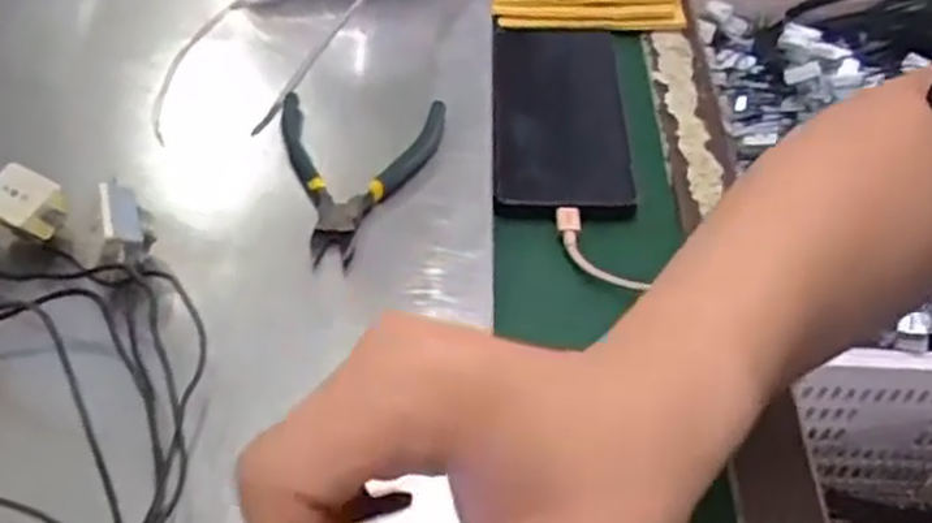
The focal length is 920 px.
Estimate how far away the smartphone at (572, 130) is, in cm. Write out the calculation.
Edge pixels: (561, 31), (561, 206)
True size across the line of sight ≈ 10.4 cm
Size in pixels = 206 - 31 = 175 px
Depth = focal length · true size / size in pixels = 920 · 10.4 / 175 = 54.7 cm
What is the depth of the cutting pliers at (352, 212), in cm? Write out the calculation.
Edge pixels: (441, 101), (314, 268)
True size across the line of sight ≈ 10.8 cm
Size in pixels = √((441 - 314)² + (268 - 101)²) = 210 px
Depth = focal length · true size / size in pixels = 920 · 10.8 / 210 = 47.3 cm
